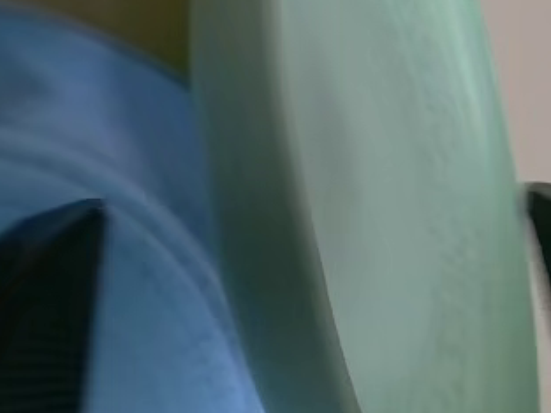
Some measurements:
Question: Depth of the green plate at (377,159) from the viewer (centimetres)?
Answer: about 20.0 centimetres

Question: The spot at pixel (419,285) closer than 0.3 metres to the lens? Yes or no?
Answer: yes

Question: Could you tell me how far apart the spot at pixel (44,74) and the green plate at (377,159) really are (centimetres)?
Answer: about 11.2 centimetres

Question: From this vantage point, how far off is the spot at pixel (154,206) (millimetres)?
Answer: about 136 millimetres

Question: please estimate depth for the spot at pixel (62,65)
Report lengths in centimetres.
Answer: about 11.1 centimetres

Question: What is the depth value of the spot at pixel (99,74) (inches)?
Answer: about 4.6 inches

